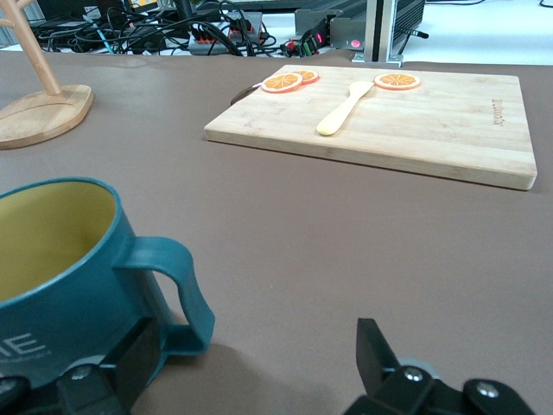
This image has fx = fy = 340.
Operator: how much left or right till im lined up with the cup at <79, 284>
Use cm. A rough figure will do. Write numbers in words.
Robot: six centimetres to the left
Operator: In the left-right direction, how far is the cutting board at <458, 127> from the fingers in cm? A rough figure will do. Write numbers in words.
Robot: nineteen centimetres to the right
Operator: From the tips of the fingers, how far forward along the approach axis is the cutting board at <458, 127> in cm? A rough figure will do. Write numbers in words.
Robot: nineteen centimetres
